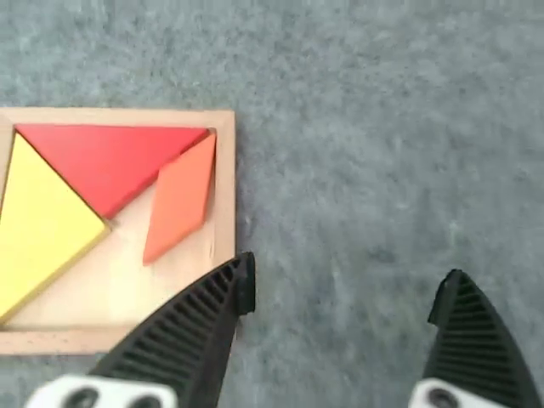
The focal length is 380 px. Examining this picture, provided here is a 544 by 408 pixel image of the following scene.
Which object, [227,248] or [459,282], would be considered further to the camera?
[227,248]

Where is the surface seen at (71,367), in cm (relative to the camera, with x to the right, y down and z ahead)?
(-9.7, 7.6, 17.8)

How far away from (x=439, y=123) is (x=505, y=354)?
0.17 meters

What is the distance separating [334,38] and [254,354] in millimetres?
187

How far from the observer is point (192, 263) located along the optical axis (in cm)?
19.2

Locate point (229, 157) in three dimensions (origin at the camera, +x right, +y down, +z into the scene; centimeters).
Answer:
(-2.6, -2.4, 19.7)

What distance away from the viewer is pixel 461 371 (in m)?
0.08

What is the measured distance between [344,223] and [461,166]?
0.254 feet

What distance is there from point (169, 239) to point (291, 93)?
0.11 m

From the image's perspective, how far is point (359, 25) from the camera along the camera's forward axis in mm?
240

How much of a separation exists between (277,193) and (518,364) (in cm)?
14.1

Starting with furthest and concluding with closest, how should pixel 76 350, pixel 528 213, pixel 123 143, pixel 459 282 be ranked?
1. pixel 528 213
2. pixel 123 143
3. pixel 76 350
4. pixel 459 282

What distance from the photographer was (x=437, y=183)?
8.50 inches

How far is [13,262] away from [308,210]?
143 mm

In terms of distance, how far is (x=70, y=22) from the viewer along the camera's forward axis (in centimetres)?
22.2

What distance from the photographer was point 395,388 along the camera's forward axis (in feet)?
0.62

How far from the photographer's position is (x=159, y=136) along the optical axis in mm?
196

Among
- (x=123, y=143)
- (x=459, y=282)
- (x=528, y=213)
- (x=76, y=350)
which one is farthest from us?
(x=528, y=213)

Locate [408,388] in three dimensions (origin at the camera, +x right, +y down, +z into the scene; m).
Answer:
(0.062, 0.090, 0.188)

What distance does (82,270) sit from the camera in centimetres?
18.5

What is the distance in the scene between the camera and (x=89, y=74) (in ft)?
0.71

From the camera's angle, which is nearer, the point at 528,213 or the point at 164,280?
the point at 164,280
